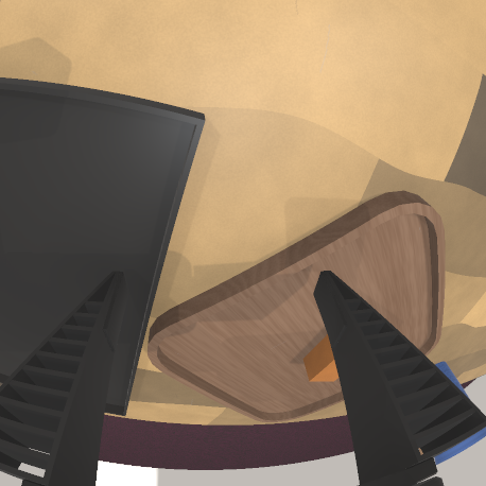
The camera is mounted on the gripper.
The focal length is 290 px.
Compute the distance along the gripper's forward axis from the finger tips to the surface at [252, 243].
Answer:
Looks like 1.1 cm.
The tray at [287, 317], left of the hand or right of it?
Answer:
Right.
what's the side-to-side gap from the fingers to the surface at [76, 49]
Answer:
My estimate is 5.3 cm left.
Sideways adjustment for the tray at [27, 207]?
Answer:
About 8.6 cm left.
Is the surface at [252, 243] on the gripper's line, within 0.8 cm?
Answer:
no
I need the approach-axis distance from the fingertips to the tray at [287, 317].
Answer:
I'd say 0.9 cm.
